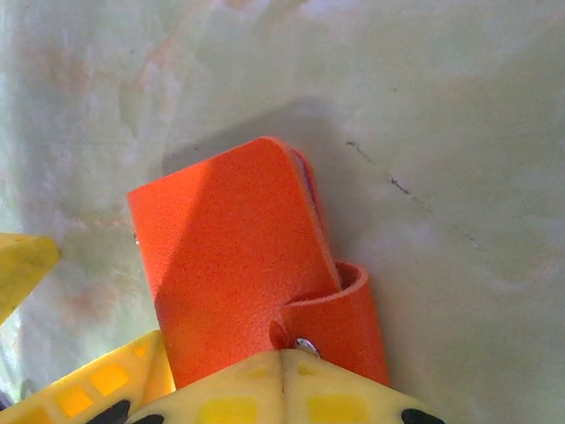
Q: Work out which of the surface at (321, 169) and the surface at (470, 79) is closer to the camera.
A: The surface at (470, 79)
Q: Depth estimate for the surface at (381, 43), please.
A: 3.1 inches
Q: What depth would a depth sensor at the camera report for the surface at (550, 100)?
A: 2.5 inches
Q: Compute the norm of the vector from the surface at (321, 169) to the surface at (470, 79).
A: 1.4 inches
Q: Please tell me the depth of the surface at (208, 168) as seen from the camera.
A: 4.0 inches
